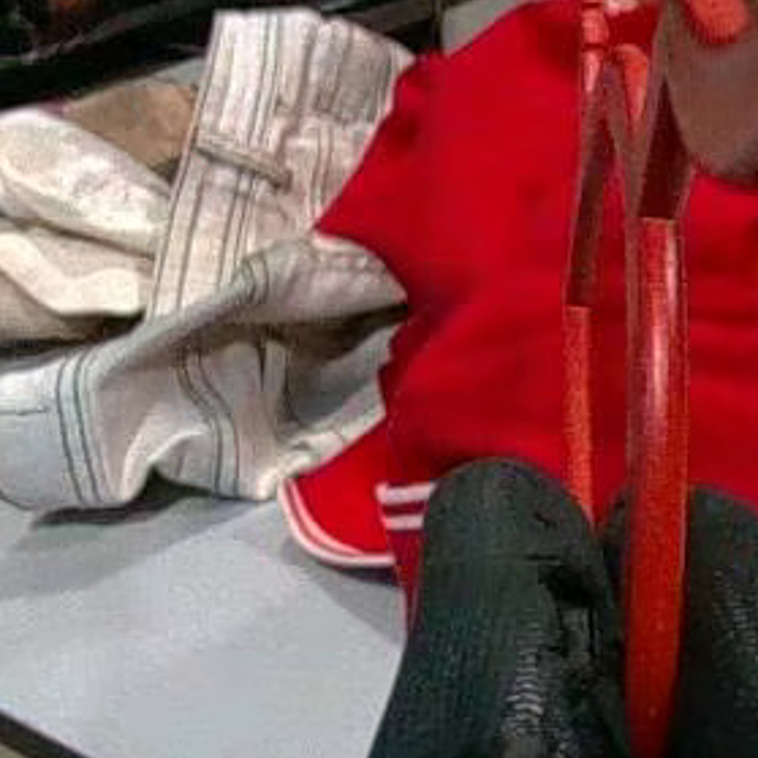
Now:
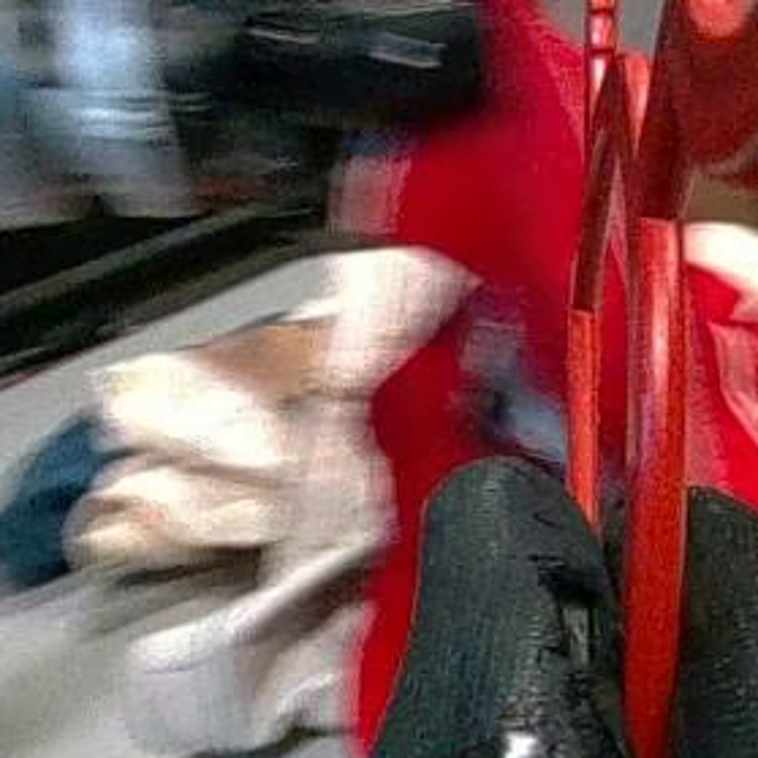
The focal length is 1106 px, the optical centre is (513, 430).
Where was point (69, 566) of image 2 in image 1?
out of view
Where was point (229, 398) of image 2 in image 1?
[102, 157]
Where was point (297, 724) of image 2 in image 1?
[161, 473]
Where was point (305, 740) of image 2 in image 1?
[177, 496]
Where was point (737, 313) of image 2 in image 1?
hidden
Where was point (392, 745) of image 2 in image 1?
on the gripper
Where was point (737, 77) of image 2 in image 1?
on the gripper
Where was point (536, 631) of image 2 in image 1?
on the gripper
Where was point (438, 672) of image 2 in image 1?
on the gripper
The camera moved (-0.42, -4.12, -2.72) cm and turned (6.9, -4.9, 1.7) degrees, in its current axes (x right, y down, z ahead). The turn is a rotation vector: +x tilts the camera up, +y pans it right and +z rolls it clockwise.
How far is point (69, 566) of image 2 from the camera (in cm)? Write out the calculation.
Match in image 1: out of view, so can't triangulate
Estimated depth ≈ 57.4 cm
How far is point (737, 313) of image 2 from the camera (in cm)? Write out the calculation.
Match in image 1: hidden, so can't triangulate
Estimated depth ≈ 51.9 cm
